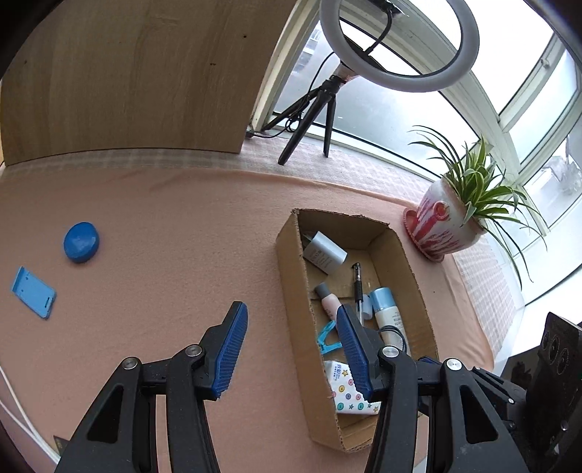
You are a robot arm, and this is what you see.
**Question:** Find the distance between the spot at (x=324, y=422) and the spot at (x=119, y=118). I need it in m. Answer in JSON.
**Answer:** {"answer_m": 0.470}

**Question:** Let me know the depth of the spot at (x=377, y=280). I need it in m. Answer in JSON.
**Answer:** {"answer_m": 0.317}

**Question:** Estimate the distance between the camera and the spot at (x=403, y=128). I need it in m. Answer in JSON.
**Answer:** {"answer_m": 0.589}

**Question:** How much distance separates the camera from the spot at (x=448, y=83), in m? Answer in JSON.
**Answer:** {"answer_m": 0.239}

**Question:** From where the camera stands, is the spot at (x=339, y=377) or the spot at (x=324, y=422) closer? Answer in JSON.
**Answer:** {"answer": "spot at (x=324, y=422)"}

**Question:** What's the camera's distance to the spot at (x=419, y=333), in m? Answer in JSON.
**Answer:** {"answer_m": 0.240}

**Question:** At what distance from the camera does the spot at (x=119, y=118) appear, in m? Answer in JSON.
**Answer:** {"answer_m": 0.241}

